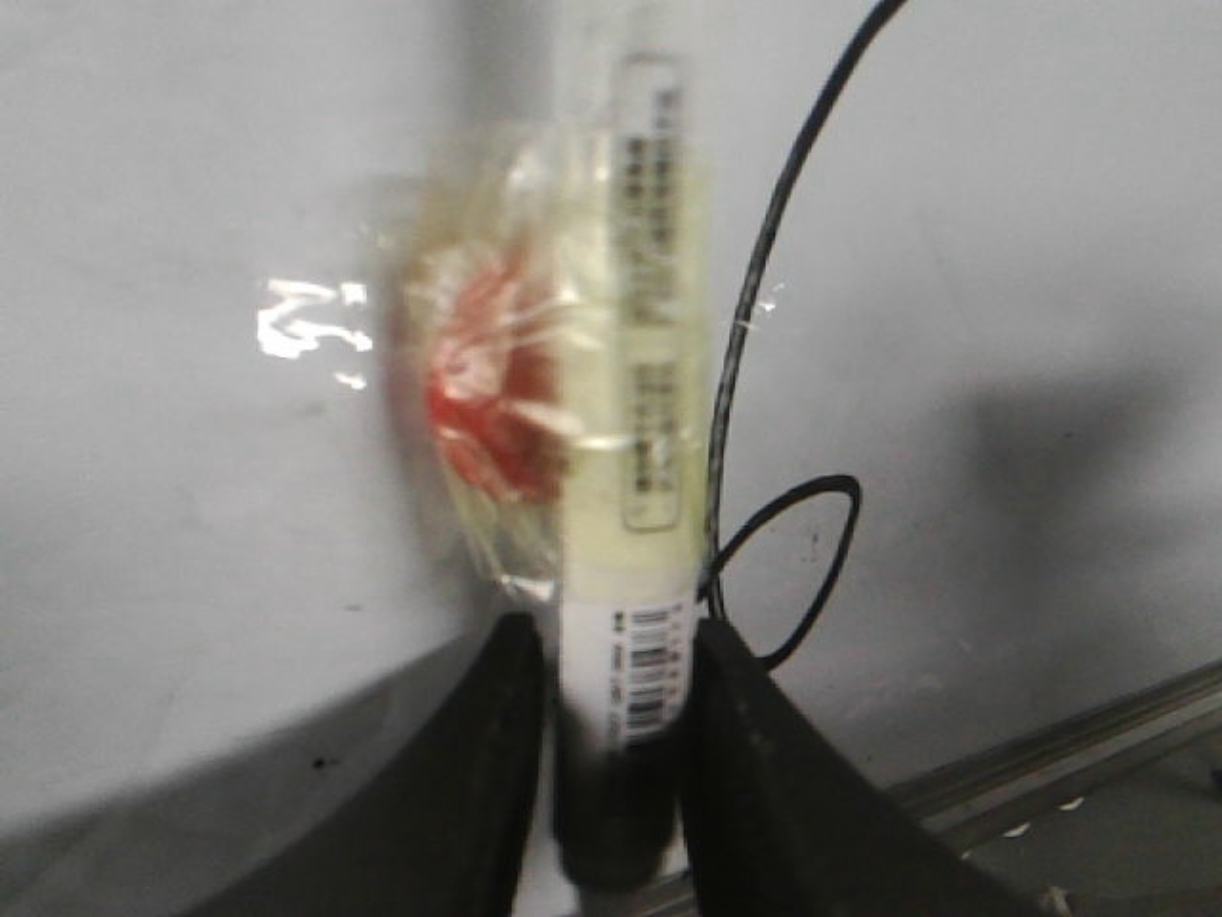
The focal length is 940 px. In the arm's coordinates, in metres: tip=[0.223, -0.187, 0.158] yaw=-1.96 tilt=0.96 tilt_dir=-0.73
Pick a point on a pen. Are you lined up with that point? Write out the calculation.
Pen: pixel (640, 383)
Spot straight below the gripper: (609, 688)
Offset right in the picture ~ -0.014 m, ignoring height (the point only appears right of the landing spot because of the viewpoint)
Offset up in the picture ~ 0.021 m
Picture right, in the arm's axes = (cos(yaw), sin(yaw)) = (cos(-1.96), sin(-1.96)) = (-0.379, -0.925)
Picture up, in the arm's axes = (-sin(yaw), cos(yaw)) = (0.925, -0.379)
Move = offset right * picture right + offset up * picture up = -0.014 * (-0.379, -0.925) + 0.021 * (0.925, -0.379) = (0.025, 0.005) m
New position = tip + move = (0.223, -0.187) + (0.025, 0.005) = (0.248, -0.182) m
Distance to move = sqrt(0.025**2 + 0.005**2) = 0.025 m
Lined up (within 0.02 m)? 0.025 >= 0.02, so no
